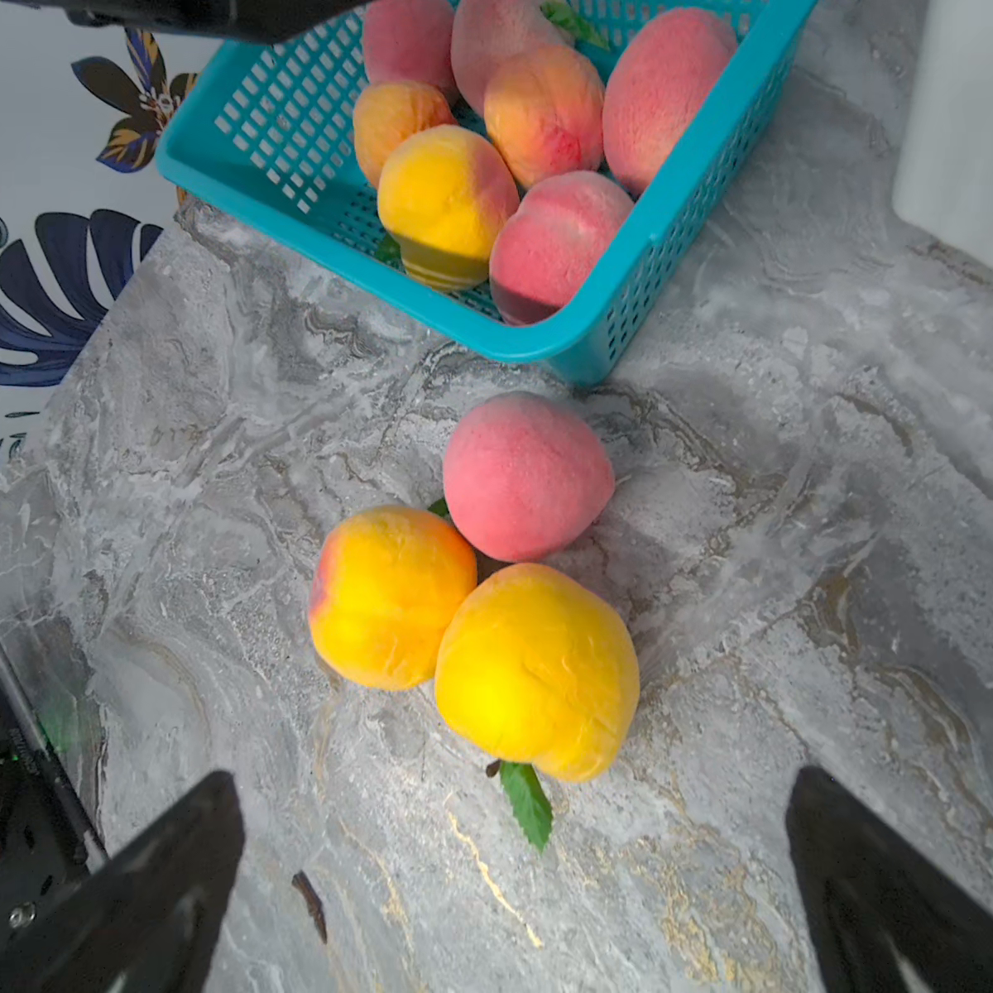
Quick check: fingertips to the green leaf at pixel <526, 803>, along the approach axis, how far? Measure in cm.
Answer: 7.4 cm
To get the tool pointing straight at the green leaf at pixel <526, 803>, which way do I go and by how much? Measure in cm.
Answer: Right: 0.1 cm / down: 10.5 cm
